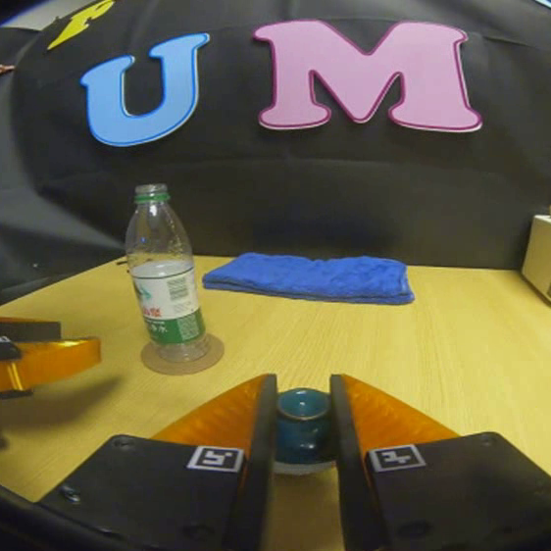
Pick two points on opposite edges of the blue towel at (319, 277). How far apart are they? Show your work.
Actual size: about 33.6 cm
Edges: (207, 274), (407, 281)
Apparent size = sqrt((407 - 207)^2 + (281 - 274)^2) = 200 px
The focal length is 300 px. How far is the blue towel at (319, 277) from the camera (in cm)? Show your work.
Distance = focal length * actual size / apparent size = 300 * 33.6 / 200 = 50.4 cm
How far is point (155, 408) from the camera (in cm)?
22.0
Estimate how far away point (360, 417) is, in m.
0.10
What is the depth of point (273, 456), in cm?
7.9
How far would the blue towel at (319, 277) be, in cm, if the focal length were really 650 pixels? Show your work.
Distance = focal length * actual size / apparent size = 650 * 33.6 / 200 = 109.2 cm
